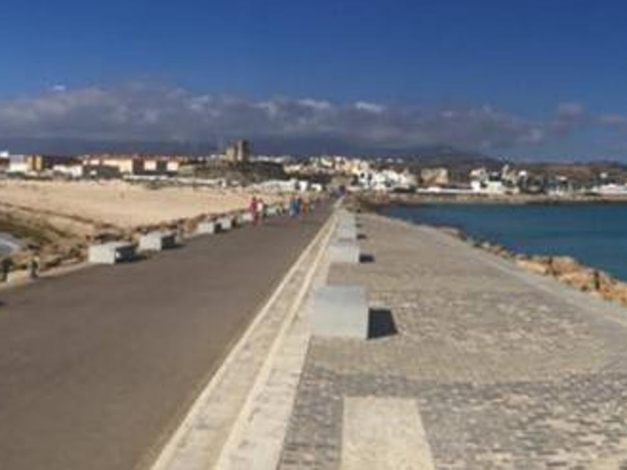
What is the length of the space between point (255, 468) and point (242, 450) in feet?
1.23

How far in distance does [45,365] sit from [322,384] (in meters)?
2.52

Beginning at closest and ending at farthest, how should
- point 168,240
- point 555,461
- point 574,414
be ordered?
point 555,461, point 574,414, point 168,240

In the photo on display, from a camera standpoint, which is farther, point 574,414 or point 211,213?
point 211,213

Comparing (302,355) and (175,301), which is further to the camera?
(175,301)

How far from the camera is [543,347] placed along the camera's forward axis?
38.2 feet

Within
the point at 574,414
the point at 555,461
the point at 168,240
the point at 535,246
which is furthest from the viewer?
the point at 535,246

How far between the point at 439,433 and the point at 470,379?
2.03m

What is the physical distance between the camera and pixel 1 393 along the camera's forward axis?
349 inches

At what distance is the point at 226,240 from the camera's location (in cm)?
2985

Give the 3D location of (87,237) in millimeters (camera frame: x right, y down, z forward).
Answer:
(-7556, 79, 38879)

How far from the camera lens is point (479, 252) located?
96.7 ft

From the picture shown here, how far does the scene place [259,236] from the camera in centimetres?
3285

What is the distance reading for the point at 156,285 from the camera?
56.9ft

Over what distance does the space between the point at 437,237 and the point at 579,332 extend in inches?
986

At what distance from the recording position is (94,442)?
753cm

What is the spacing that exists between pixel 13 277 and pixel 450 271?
317 inches

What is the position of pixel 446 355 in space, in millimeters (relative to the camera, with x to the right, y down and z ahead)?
(1269, 1151, 10955)

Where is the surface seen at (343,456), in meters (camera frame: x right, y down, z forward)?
(0.19, 1.38, 7.18)

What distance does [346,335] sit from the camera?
1190 cm

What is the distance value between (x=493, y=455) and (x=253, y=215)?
3699cm

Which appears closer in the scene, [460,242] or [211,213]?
[460,242]

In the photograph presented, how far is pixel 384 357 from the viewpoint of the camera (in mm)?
10811
